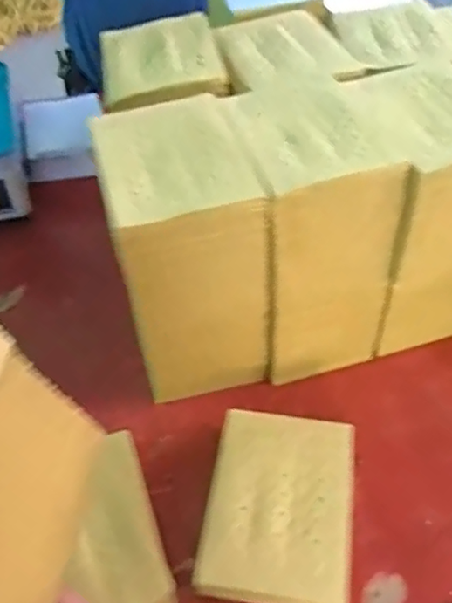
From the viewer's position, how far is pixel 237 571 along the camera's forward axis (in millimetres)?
419

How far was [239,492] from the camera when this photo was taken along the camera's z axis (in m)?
0.458

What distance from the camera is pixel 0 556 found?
281 millimetres

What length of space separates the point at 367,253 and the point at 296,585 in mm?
287

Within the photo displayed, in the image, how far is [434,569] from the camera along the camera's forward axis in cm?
44.9

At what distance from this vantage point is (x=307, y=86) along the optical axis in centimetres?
54.3

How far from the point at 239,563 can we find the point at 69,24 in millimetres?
974

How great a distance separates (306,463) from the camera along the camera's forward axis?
47.7 centimetres

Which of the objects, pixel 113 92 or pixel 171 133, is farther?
pixel 113 92

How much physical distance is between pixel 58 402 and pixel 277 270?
0.743 ft

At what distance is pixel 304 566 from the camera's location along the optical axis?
422mm

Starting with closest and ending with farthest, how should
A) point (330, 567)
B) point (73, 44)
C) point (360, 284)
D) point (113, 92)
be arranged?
point (330, 567)
point (360, 284)
point (113, 92)
point (73, 44)

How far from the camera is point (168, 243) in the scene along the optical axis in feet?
1.426

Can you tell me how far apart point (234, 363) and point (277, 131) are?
0.725 feet

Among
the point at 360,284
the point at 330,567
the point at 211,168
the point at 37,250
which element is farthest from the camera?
the point at 37,250

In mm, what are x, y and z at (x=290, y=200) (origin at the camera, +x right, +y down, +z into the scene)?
(51, -79, 447)

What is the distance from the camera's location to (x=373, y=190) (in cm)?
46.0

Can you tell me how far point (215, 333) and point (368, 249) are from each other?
158mm

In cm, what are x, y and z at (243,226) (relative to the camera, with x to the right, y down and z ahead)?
(1.5, -5.8, 44.2)

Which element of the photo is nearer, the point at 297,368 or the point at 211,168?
the point at 211,168

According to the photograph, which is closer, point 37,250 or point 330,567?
point 330,567

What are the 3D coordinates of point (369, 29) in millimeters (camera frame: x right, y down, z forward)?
(161, -302, 644)

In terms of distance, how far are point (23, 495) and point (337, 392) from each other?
351mm
